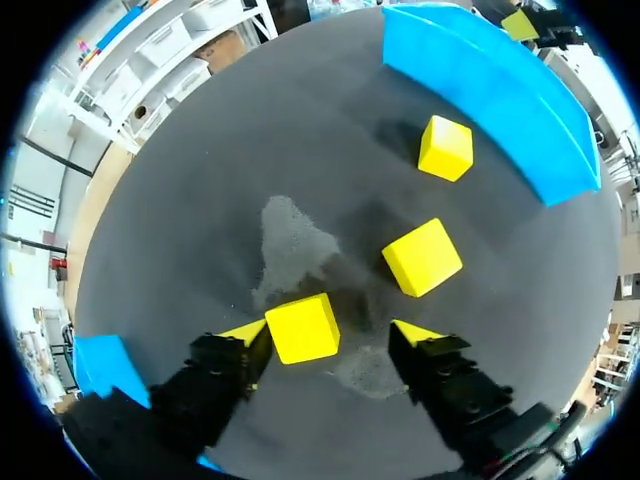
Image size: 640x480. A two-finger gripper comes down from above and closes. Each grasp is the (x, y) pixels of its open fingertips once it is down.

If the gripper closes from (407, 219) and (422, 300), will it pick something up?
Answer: Yes

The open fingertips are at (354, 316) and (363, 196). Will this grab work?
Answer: No

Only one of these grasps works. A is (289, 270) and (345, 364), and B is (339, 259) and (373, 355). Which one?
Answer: A

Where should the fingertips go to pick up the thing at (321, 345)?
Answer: [[270, 332], [352, 310]]

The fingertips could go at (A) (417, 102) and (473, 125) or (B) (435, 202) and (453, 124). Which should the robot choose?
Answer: B

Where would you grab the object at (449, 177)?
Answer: [[406, 143], [471, 167]]

